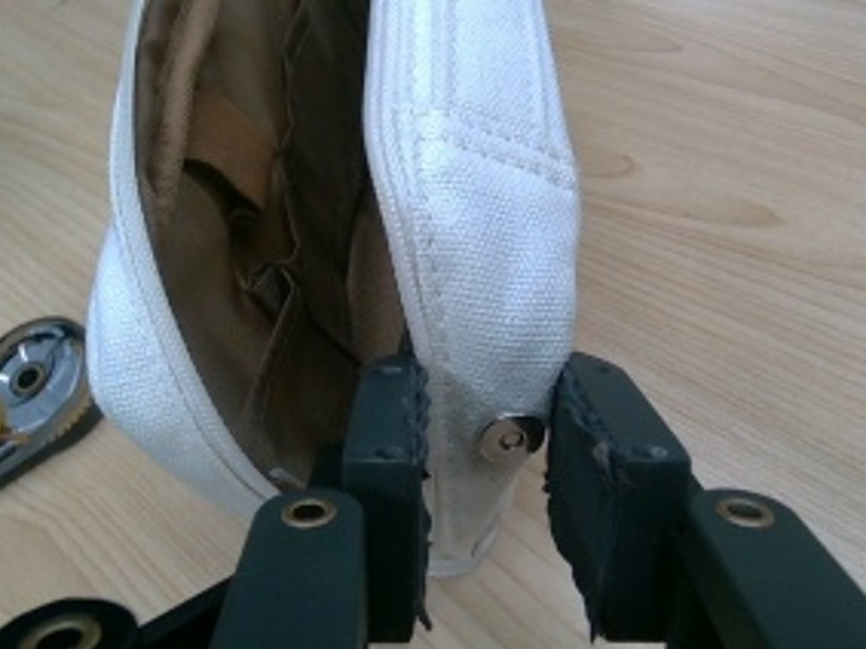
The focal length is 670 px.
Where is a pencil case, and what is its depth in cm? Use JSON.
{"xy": [264, 166], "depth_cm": 15.7}
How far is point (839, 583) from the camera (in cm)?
5.9
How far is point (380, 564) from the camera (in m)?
0.07
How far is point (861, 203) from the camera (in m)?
0.20
